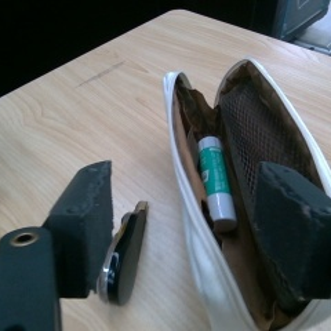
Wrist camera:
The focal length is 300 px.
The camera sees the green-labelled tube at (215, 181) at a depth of 261 millimeters.
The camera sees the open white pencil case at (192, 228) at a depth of 158 millimeters.
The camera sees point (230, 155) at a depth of 265 millimeters.
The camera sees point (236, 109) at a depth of 254 millimeters.
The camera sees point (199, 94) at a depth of 298 millimeters.
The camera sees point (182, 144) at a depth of 203 millimeters.
